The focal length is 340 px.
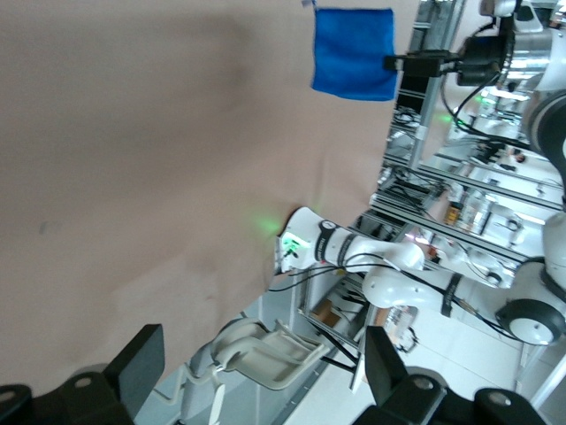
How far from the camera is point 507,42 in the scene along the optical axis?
452 millimetres

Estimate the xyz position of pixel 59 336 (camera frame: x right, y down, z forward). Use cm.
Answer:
(-37.6, 20.0, 56.5)

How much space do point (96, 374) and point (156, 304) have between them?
657 millimetres

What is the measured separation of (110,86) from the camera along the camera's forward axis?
1.613 ft

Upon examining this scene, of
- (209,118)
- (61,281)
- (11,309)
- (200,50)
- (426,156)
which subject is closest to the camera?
(11,309)

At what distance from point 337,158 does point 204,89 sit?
625mm

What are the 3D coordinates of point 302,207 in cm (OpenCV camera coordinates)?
(5.1, -2.7, 107.3)

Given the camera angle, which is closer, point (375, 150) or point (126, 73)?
point (126, 73)

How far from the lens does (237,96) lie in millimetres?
696

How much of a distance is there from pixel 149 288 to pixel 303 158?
0.540 m

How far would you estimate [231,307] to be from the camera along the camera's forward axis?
0.955 meters

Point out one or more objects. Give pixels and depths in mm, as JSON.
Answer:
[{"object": "towel", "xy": [355, 53], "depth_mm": 526}]

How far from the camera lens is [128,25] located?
0.482 m

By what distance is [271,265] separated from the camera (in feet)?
3.470

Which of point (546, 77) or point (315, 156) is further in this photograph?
point (315, 156)

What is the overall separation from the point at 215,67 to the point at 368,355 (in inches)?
23.98

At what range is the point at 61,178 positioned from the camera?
1.578 feet

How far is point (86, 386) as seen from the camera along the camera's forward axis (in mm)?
103
